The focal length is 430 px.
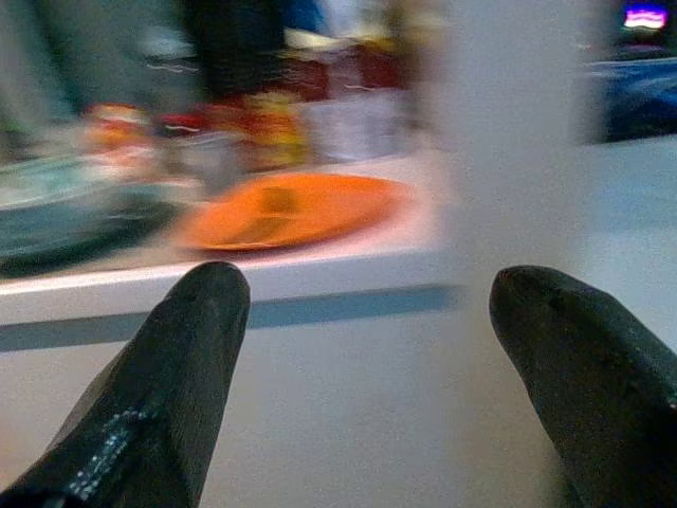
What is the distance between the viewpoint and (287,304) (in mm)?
363

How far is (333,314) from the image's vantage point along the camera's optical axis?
36.1cm

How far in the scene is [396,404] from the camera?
15.48 inches

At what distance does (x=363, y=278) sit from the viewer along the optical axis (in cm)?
32.8

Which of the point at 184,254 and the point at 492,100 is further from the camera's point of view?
the point at 184,254

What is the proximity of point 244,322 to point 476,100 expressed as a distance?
21.6cm

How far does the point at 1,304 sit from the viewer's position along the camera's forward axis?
0.390 meters

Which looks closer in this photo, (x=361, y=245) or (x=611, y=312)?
(x=611, y=312)

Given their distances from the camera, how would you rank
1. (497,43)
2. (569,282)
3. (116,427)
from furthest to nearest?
1. (497,43)
2. (569,282)
3. (116,427)

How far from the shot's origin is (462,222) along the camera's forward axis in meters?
0.295

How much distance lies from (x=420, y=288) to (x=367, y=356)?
0.277ft

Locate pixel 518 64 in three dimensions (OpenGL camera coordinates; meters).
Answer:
(0.102, 0.106, -0.244)

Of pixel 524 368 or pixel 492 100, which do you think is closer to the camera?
pixel 524 368

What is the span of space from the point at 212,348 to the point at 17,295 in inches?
16.11

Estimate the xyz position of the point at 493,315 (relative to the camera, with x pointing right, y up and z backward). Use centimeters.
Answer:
(3.7, -1.6, -10.4)

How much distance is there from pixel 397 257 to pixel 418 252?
0.016 m

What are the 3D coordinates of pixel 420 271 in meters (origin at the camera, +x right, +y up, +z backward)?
(0.060, -0.016, -0.318)

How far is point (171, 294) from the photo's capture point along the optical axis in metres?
0.081

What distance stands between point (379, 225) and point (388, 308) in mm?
68

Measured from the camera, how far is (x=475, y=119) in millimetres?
262

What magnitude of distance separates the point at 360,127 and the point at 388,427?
0.406 m

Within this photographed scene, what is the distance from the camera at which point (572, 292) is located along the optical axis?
3.08 inches

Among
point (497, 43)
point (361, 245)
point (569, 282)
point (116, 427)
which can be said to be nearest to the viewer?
point (116, 427)
